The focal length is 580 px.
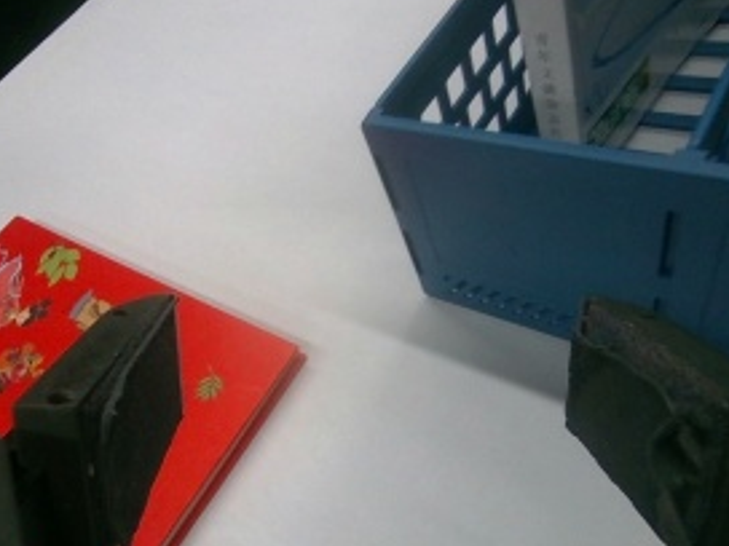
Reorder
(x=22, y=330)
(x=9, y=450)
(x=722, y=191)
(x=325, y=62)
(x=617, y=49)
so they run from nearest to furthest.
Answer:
(x=9, y=450)
(x=722, y=191)
(x=617, y=49)
(x=22, y=330)
(x=325, y=62)

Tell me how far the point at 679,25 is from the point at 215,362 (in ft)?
0.772

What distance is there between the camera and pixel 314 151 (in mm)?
315

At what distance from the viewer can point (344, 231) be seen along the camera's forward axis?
27.3 cm

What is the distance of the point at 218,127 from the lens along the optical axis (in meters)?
0.360

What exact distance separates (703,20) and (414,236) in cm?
17.1

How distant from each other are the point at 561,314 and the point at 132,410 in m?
0.155

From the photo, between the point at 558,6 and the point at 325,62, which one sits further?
the point at 325,62

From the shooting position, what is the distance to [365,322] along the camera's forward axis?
238 mm

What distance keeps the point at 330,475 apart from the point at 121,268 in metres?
0.159

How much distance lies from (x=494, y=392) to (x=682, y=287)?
72 mm

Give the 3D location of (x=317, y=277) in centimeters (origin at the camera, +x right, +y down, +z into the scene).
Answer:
(-2.1, 0.2, 26.1)

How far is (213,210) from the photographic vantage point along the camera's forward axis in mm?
312

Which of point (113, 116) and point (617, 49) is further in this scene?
point (113, 116)

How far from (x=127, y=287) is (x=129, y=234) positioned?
0.056m

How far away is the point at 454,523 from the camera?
0.184m

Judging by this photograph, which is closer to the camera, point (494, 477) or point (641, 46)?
point (494, 477)

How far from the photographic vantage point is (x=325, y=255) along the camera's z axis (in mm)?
267

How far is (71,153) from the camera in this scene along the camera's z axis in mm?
401

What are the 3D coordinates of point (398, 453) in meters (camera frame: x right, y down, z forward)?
(0.011, 0.063, 0.202)

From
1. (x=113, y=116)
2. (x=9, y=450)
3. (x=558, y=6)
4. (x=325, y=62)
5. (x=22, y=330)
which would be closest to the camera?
(x=9, y=450)

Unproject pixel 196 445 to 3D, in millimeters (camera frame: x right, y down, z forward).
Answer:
(-64, 66, 217)

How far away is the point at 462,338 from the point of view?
0.220 m
